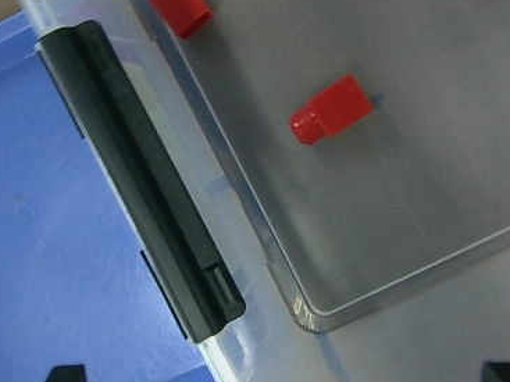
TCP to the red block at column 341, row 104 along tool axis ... 30.4 centimeters.
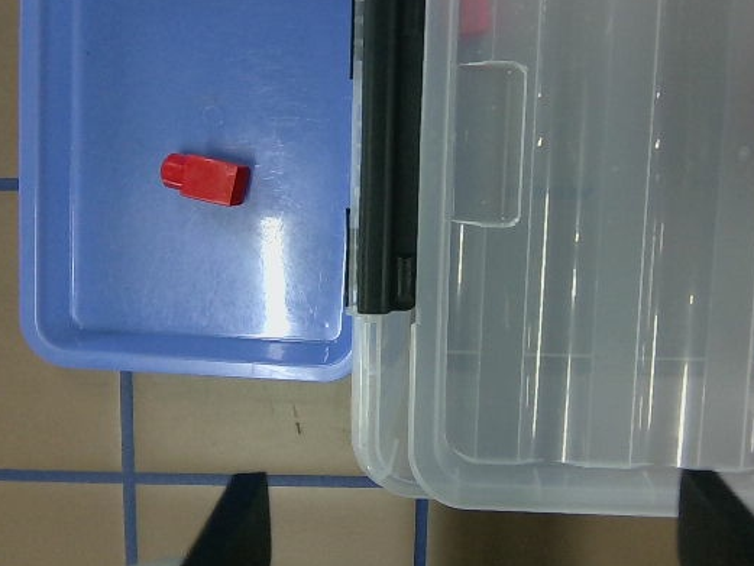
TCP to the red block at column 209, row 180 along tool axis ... 33.9 centimeters.
